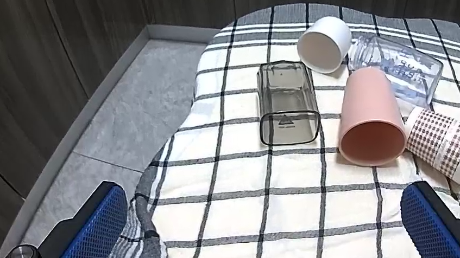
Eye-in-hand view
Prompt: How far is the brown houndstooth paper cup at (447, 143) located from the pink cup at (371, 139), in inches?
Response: 3.6 in

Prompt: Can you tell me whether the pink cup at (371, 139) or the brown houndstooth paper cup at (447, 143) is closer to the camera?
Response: the brown houndstooth paper cup

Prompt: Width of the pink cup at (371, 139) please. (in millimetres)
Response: 66 mm

